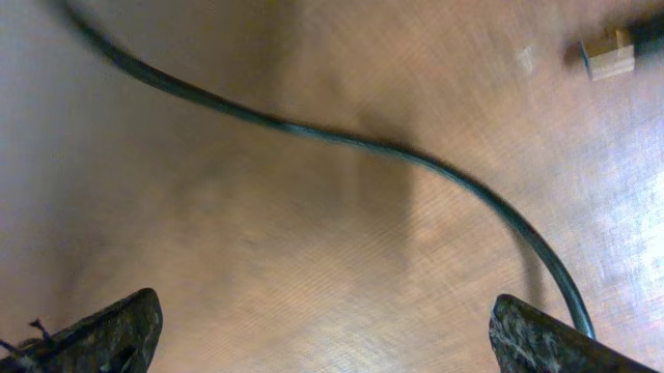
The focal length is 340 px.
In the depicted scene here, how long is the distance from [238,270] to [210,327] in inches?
2.26

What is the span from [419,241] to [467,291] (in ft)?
0.106

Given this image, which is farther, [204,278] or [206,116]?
[204,278]

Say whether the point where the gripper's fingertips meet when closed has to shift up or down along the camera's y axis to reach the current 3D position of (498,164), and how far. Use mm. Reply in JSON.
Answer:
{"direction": "up", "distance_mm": 44}

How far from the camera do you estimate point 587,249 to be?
13.8cm

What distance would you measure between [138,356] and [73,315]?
0.305m

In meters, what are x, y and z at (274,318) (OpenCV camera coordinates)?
(-0.035, 0.084, 0.213)

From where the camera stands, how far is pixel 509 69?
0.137 m

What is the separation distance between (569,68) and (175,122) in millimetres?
208

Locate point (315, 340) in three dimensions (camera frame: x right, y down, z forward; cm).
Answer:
(-0.8, 9.4, 20.3)

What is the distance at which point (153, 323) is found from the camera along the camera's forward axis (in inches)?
3.59

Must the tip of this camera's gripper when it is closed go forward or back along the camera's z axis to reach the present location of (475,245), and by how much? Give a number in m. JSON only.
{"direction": "forward", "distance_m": 0.061}

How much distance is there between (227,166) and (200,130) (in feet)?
0.094

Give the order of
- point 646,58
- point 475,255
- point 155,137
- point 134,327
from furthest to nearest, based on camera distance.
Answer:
point 155,137
point 475,255
point 646,58
point 134,327

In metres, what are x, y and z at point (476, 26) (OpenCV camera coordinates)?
(0.061, -0.066, 0.138)

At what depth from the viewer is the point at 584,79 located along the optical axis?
0.419 feet

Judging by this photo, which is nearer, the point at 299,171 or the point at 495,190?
the point at 495,190

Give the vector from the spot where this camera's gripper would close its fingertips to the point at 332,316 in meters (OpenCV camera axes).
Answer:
(0.002, 0.041, 0.101)

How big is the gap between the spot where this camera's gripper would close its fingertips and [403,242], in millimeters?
84

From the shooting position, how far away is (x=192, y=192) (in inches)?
8.64

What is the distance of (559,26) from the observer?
5.03 inches

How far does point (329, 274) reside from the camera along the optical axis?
190mm

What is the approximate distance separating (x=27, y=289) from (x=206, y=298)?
24.2 centimetres

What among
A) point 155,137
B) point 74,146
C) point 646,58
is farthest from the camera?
point 74,146

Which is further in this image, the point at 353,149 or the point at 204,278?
the point at 204,278

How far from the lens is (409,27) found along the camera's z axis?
0.488ft

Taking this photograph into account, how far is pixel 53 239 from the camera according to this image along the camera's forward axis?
0.981 ft
